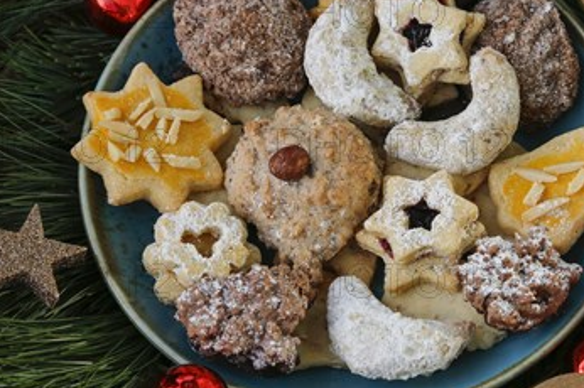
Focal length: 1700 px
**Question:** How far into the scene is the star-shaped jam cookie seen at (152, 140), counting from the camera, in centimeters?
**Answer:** 65.1 cm

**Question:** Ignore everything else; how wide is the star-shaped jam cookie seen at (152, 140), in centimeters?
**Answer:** 5.1 cm

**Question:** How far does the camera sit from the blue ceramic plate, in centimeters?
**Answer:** 63.3 cm

